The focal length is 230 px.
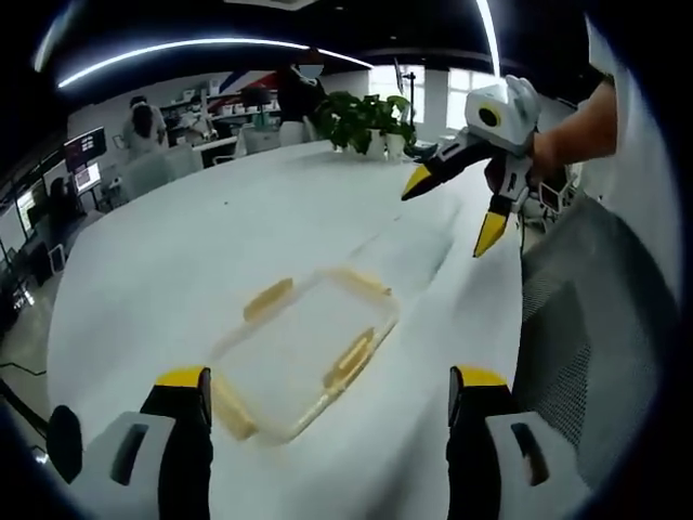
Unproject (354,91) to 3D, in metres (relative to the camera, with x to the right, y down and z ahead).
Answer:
(0.360, -4.570, 4.872)

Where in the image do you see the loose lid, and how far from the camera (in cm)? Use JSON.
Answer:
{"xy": [406, 255], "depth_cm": 31.2}

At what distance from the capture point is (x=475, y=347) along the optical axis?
18.6 cm

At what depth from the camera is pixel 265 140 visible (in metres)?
2.382

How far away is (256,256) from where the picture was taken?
0.307 meters

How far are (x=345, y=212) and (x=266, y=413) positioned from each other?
35.2 cm

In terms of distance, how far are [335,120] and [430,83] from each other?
201.95 inches

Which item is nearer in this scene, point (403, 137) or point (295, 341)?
point (295, 341)

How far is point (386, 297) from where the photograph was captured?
24.5cm

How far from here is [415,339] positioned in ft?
0.657

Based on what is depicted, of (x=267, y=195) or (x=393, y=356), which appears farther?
(x=267, y=195)

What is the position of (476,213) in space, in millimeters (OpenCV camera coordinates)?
(309, -111, 448)

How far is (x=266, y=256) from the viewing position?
1.008 feet

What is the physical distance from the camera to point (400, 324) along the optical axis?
21.6 centimetres

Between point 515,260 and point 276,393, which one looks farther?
point 515,260

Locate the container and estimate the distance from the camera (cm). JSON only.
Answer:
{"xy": [309, 352], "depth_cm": 19.0}

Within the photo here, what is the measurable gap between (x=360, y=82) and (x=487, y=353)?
6.603 metres

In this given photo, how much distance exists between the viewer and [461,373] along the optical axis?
0.093m

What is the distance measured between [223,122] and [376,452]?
5.077 m
